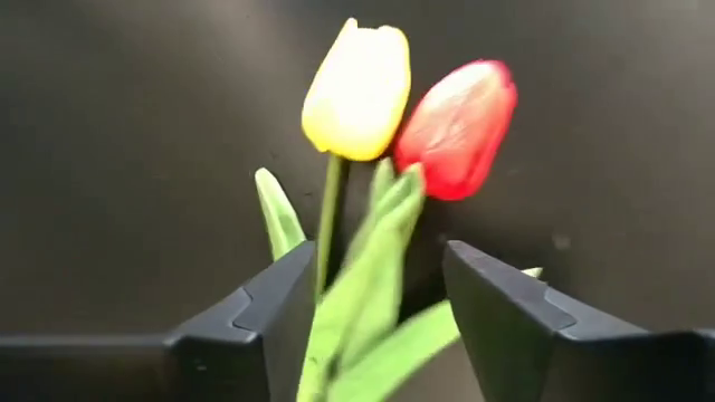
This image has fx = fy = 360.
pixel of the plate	not in the image
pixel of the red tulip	[458, 125]
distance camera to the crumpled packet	not in view
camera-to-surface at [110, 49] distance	15.6 centimeters
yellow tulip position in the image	[358, 92]
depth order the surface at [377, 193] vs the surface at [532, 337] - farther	the surface at [377, 193]
